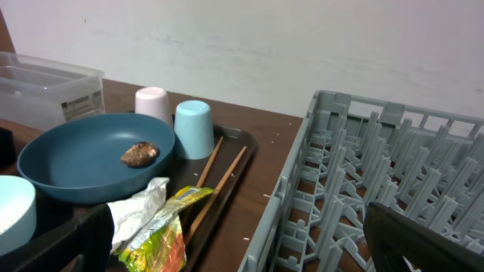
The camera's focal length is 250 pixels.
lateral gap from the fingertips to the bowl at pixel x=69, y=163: left by 26.4 cm
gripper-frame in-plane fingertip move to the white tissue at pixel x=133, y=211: left by 11.6 cm, then down by 11.4 cm
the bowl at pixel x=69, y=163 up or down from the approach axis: down
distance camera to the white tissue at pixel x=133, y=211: 26.5 cm
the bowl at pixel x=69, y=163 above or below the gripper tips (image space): above
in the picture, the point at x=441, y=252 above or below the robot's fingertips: below
